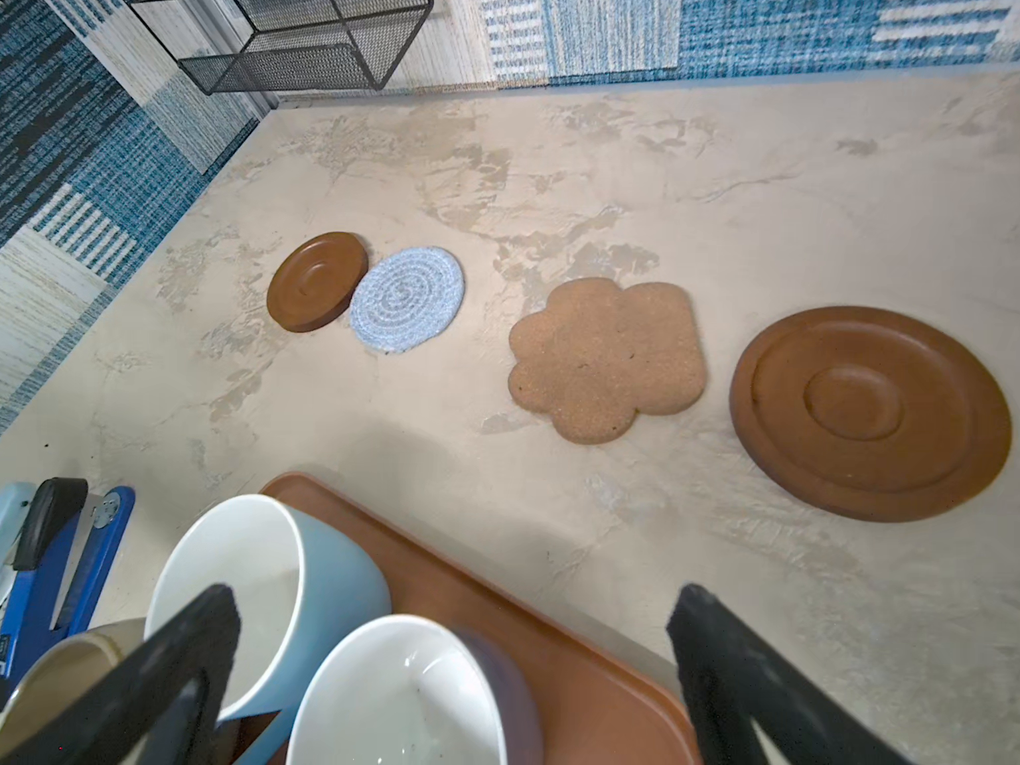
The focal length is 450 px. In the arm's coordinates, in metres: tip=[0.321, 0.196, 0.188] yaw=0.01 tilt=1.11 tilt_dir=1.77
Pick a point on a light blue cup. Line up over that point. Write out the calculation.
Light blue cup: pixel (309, 586)
Where the gripper would land: (568, 662)
Error right in the image ≈ -0.089 m
Error up in the image ≈ 0.023 m
Image right, in the arm's axes = (cos(yaw), sin(yaw)) = (cos(0.01), sin(0.01)) = (1.000, 0.010)
Image up, in the arm's axes = (-sin(yaw), cos(yaw)) = (-0.010, 1.000)
Move = error right · image right + error up · image up = -0.089 · (1.000, 0.010) + 0.023 · (-0.010, 1.000) = (-0.089, 0.022) m
Goal = tip + move = (0.321, 0.196) + (-0.089, 0.022) = (0.232, 0.218) m
Length of the move = √((-0.089)² + 0.022²) = 0.092 m
Lined up to begin with (within 0.02 m)? 0.092 ≥ 0.02, so no
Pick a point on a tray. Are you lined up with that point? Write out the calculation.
Tray: pixel (614, 719)
Where the gripper would land: (568, 662)
Error right in the image ≈ 0.018 m
Error up in the image ≈ -0.021 m
Image right, in the arm's axes = (cos(yaw), sin(yaw)) = (cos(0.01), sin(0.01)) = (1.000, 0.010)
Image up, in the arm's axes = (-sin(yaw), cos(yaw)) = (-0.010, 1.000)
Move = error right · image right + error up · image up = 0.018 · (1.000, 0.010) + (-0.021) · (-0.010, 1.000) = (0.018, -0.021) m
Goal = tip + move = (0.321, 0.196) + (0.018, -0.021) = (0.339, 0.175) m
Length of the move = √(0.018² + (-0.021)²) = 0.028 m
Lined up (within 0.02 m)? 0.028 ≥ 0.02, so no
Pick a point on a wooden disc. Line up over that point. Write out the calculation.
Wooden disc: pixel (871, 415)
Where the gripper would land: (568, 662)
Error right in the image ≈ 0.168 m
Error up in the image ≈ 0.095 m
Image right, in the arm's axes = (cos(yaw), sin(yaw)) = (cos(0.01), sin(0.01)) = (1.000, 0.010)
Image up, in the arm's axes = (-sin(yaw), cos(yaw)) = (-0.010, 1.000)
Move = error right · image right + error up · image up = 0.168 · (1.000, 0.010) + 0.095 · (-0.010, 1.000) = (0.167, 0.097) m
Goal = tip + move = (0.321, 0.196) + (0.167, 0.097) = (0.488, 0.293) m
Length of the move = √(0.167² + 0.097²) = 0.193 m
Lined up to begin with (within 0.02 m)? 0.193 ≥ 0.02, so no
